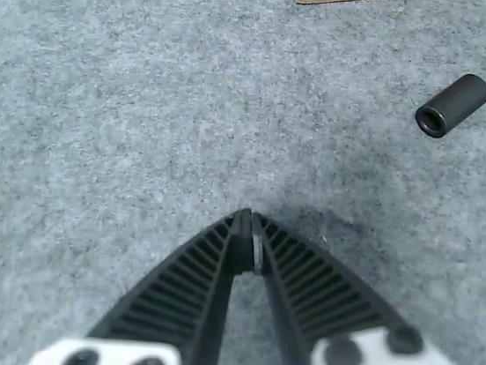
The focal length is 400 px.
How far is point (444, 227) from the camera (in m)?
0.181
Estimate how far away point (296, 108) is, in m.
0.204
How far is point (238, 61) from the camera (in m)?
0.216
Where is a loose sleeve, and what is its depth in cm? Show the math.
Location: (452, 105)
Endpoints: (421, 129), (484, 81)
Apparent size = √((484 − 421)² + (129 − 81)²) = 79 px
Real size ≈ 3.8 cm
Depth = focal length × real size ÷ apparent size = 400 × 3.8 ÷ 79 = 19.2 cm
